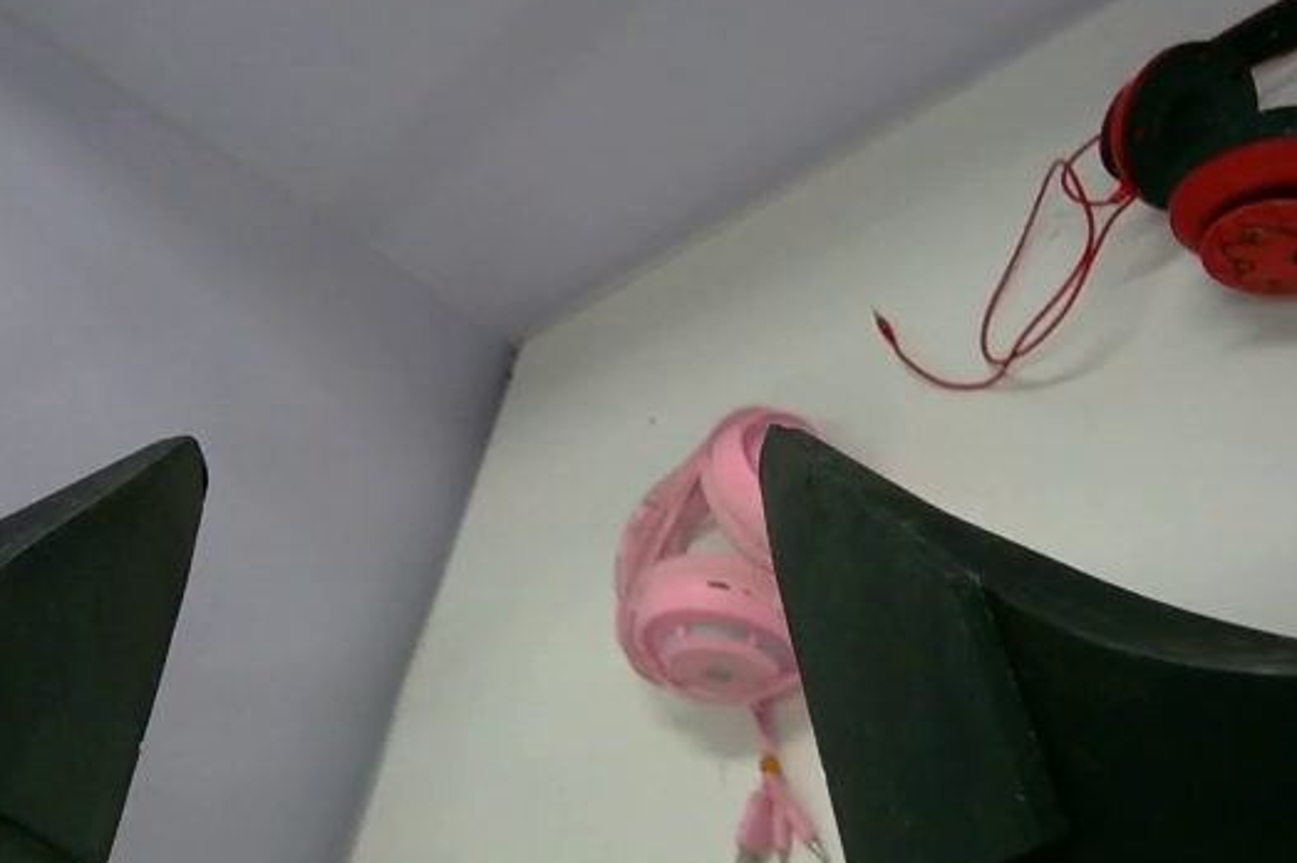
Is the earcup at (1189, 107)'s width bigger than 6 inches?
no
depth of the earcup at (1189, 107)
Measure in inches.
19.6 inches or so.
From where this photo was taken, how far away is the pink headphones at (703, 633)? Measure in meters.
Roughly 0.529 meters.
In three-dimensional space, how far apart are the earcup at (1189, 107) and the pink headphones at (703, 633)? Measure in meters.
Roughly 0.371 meters in a straight line.
